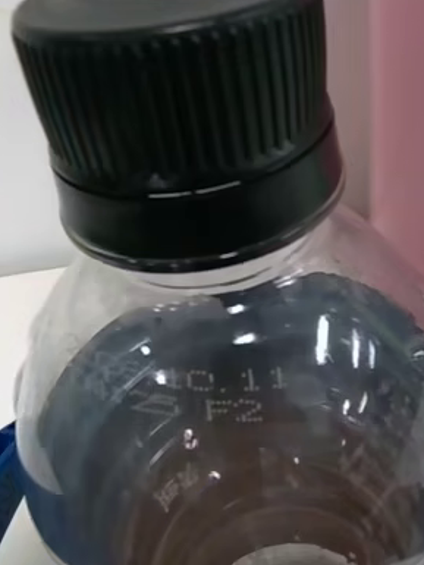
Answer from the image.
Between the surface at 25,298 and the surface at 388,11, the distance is 238 mm.
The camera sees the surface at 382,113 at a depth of 166 mm.
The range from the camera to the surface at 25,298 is 316 mm.
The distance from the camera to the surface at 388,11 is 145 mm.
